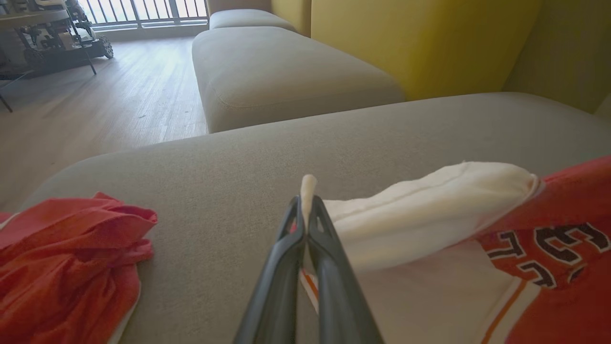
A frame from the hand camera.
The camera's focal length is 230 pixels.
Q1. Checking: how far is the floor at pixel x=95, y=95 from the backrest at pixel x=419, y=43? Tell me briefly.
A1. I get 68 inches.

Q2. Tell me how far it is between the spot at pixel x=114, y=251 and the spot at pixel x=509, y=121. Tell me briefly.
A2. Looks like 22 inches.

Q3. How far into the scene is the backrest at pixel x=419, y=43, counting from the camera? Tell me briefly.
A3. It's roughly 26 inches from the lens.

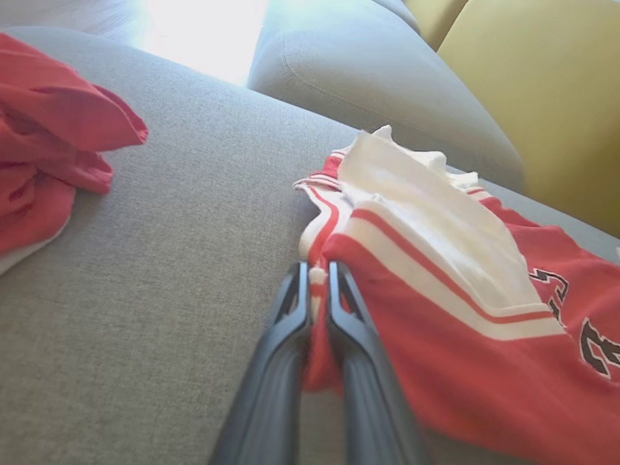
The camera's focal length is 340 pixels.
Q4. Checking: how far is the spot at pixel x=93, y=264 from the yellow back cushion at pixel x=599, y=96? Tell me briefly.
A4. I get 32 inches.

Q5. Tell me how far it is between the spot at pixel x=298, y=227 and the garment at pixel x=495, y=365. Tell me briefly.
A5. Looks like 5 inches.

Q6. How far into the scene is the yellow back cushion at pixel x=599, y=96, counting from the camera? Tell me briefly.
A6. It's roughly 23 inches from the lens.

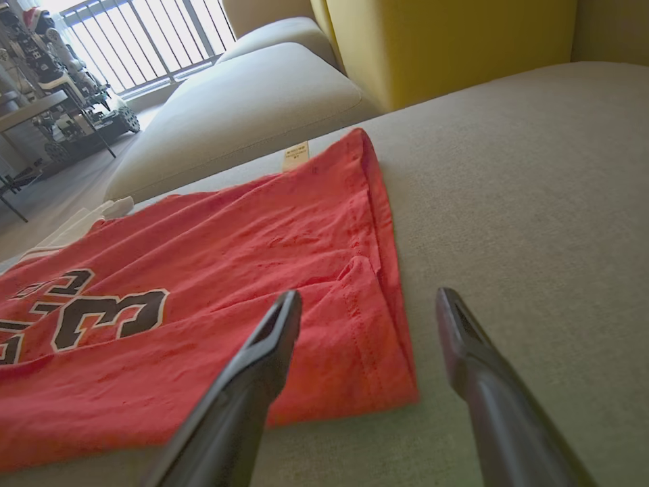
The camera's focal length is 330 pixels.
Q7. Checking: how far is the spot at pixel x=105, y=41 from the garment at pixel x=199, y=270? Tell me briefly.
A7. I get 144 inches.

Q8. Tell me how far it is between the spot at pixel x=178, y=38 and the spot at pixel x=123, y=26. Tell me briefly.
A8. Looks like 17 inches.

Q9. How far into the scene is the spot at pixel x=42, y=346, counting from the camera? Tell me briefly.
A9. It's roughly 9 inches from the lens.

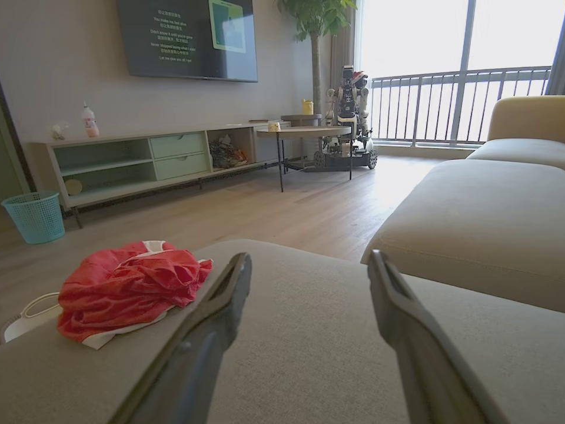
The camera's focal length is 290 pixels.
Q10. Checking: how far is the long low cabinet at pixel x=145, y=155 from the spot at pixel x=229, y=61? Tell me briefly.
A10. I get 40 inches.

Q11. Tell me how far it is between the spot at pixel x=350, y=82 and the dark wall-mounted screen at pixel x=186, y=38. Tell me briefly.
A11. Looks like 53 inches.

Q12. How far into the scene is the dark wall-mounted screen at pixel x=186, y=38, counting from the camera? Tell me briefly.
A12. It's roughly 80 inches from the lens.

